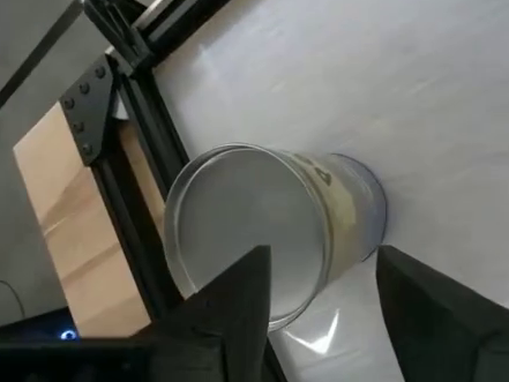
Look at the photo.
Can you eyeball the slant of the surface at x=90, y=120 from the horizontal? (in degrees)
2°
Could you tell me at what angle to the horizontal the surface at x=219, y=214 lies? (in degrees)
1°
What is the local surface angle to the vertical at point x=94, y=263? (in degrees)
87°
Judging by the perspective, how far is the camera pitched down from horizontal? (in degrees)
58°
